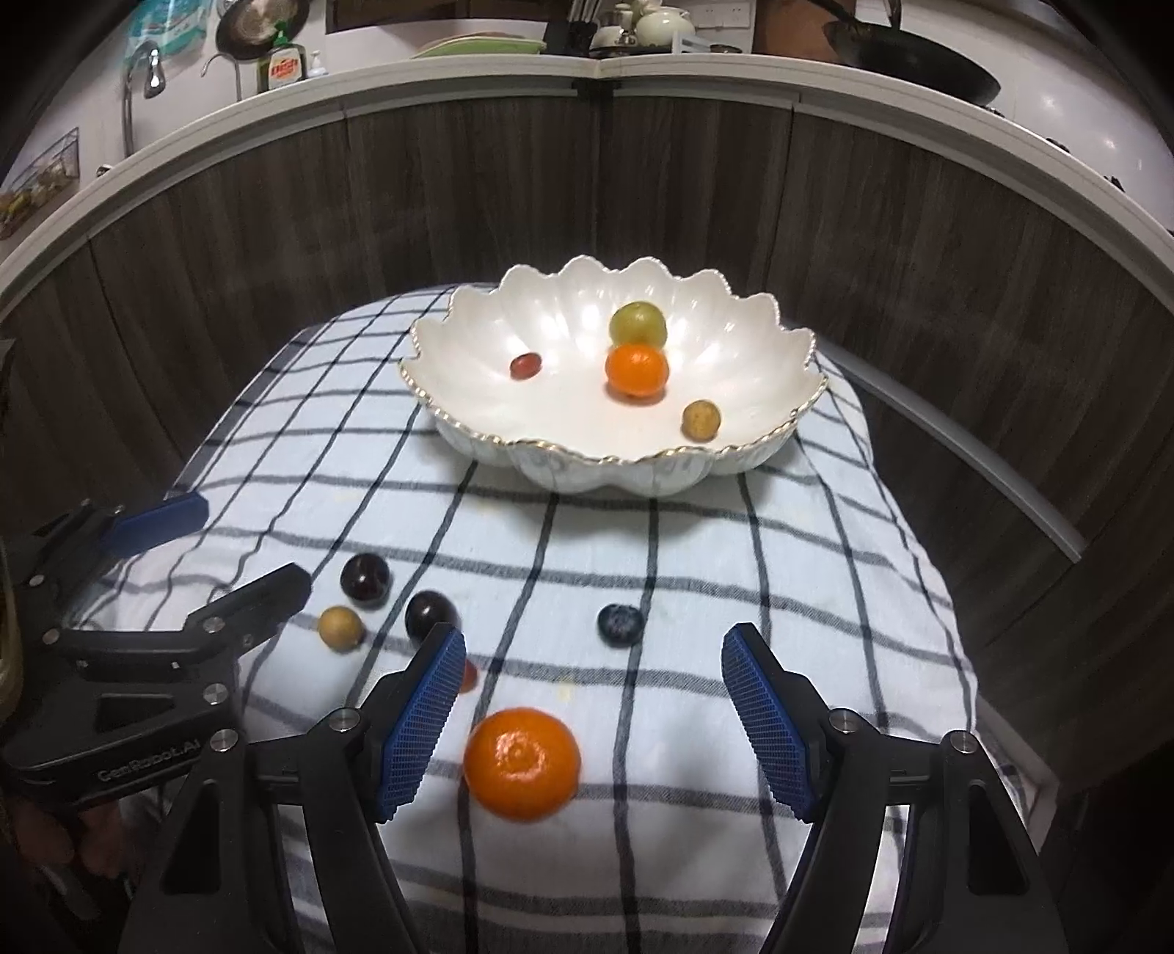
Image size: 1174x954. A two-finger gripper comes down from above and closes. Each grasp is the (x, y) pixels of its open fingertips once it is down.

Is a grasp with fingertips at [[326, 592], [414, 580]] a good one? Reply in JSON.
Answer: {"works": true}

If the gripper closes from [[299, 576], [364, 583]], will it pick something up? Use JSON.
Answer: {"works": false, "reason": "finger_hits_object"}

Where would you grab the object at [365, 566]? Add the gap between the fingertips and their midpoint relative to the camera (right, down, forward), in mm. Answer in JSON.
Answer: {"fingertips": [[336, 578], [406, 591]], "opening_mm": 46, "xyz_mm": [-119, 42, 214]}

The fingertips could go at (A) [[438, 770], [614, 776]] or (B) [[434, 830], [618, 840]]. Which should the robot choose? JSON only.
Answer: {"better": "A", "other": "slips"}

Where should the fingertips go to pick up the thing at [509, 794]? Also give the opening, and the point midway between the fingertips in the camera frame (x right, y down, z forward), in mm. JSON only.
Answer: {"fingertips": [[454, 809], [593, 727]], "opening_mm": 67, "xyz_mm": [-28, 105, 155]}

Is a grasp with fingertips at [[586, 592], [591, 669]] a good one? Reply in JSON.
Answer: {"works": false, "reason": "slips"}

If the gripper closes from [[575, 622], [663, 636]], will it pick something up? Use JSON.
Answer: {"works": true}

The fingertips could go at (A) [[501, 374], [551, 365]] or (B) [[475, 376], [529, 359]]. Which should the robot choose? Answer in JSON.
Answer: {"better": "A", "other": "slips"}

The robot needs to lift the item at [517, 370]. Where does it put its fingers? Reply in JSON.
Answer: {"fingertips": [[503, 375], [549, 365]]}

